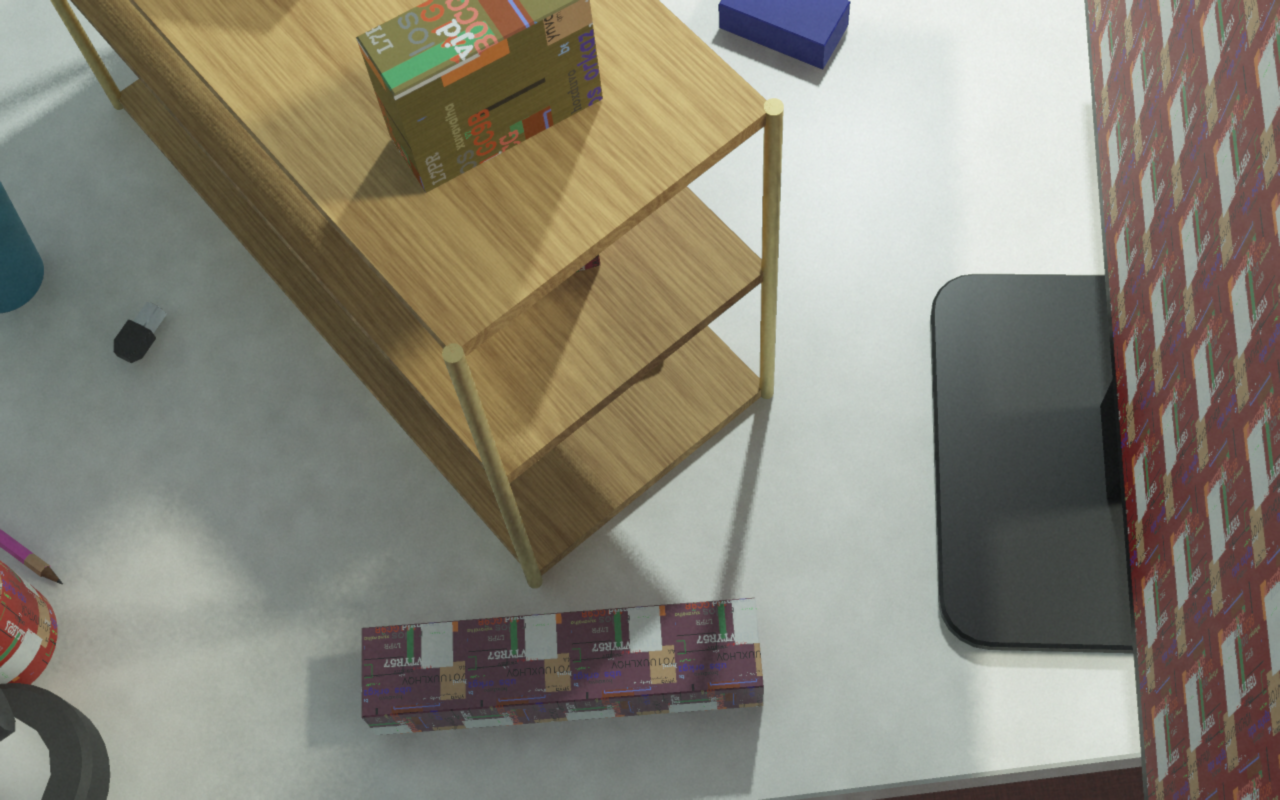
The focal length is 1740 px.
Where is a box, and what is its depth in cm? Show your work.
Location: (479, 77)
Edges: (384, 118), (590, 12)
Span in the image = √((590 − 384)² + (118 − 12)²) = 232 px
True span ≈ 9.1 cm
Depth = focal length × true span ÷ span in the image = 1740 × 9.1 ÷ 232 = 68.2 cm
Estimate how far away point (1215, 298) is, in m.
0.678
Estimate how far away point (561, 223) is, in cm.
69.9
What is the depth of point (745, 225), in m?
1.024
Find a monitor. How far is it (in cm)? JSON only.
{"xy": [1171, 403], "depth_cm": 74.7}
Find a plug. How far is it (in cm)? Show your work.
Location: (138, 333)
Edges: (121, 358), (157, 306)
Span in the image = √((157 − 121)² + (358 − 306)²) = 63 px
True span ≈ 3.7 cm
Depth = focal length × true span ÷ span in the image = 1740 × 3.7 ÷ 63 = 102.2 cm
